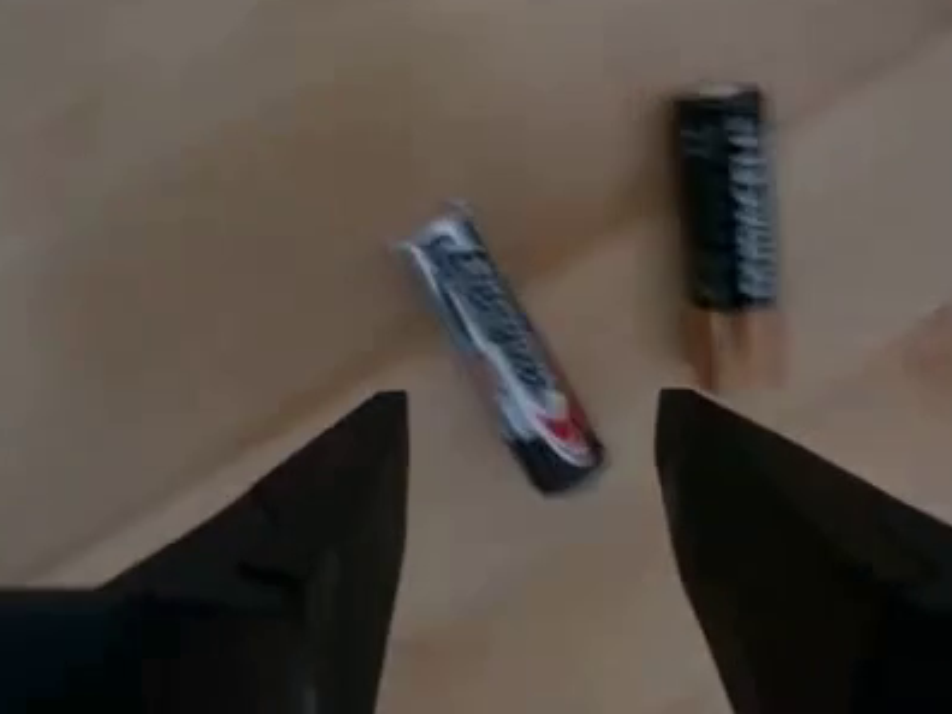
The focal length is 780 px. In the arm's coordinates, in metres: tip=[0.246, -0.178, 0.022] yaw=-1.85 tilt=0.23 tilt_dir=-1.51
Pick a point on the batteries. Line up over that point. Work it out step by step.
Batteries: pixel (506, 352)
Where the gripper would land: (497, 385)
Error right in the picture ≈ 0.002 m
Error up in the picture ≈ 0.005 m
Picture right, in the arm's axes = (cos(yaw), sin(yaw)) = (cos(-1.85), sin(-1.85)) = (-0.276, -0.961)
Picture up, in the arm's axes = (-sin(yaw), cos(yaw)) = (0.961, -0.276)
Move = error right × picture right + error up × picture up = 0.002 × (-0.276, -0.961) + 0.005 × (0.961, -0.276) = (0.004, -0.003) m
New position = tip + move = (0.246, -0.178) + (0.004, -0.003) = (0.250, -0.181) m
Distance to move = √(0.004² + (-0.003)²) = 0.005 m
Already lined up (within 0.02 m)? 0.005 < 0.02, so yes
